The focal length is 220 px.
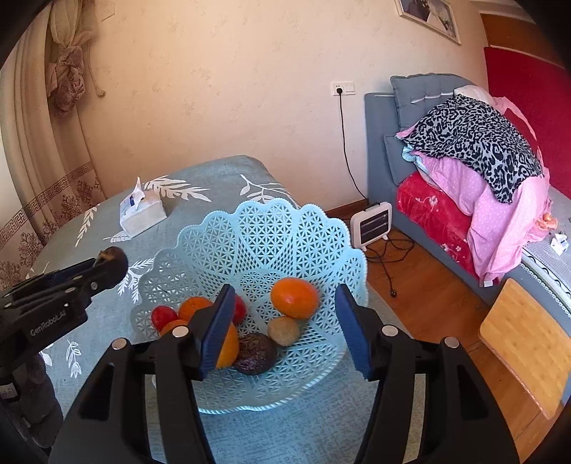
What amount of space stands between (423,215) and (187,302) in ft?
4.151

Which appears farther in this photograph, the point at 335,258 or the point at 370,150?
the point at 370,150

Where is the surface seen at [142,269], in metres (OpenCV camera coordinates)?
(-0.213, 0.054, 0.282)

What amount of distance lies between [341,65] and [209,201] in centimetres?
126.9

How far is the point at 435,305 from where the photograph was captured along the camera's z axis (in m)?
0.879

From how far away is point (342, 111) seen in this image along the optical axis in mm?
1204

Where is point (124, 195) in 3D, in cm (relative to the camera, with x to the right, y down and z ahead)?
(-45.0, -10.9, 49.6)

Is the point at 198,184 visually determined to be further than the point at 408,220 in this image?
No

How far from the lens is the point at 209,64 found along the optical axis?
83.5cm

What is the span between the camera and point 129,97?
767 mm

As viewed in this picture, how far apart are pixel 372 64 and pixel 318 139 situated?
712 mm

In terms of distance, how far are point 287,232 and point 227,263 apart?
0.081 m

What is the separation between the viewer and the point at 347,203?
1583 millimetres

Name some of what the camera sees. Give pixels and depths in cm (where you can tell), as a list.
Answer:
- basket (278, 228): 24.7 cm
- small white heater (371, 228): 123.1 cm
- red tomato (164, 318): 16.5 cm
- tan fruit (284, 330): 16.2 cm
- wooden board (525, 343)

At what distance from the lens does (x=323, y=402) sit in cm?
12.4

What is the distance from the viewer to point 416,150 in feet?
3.440

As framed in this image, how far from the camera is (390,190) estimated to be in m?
1.325

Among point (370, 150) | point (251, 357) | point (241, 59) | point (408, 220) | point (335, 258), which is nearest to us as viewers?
point (251, 357)
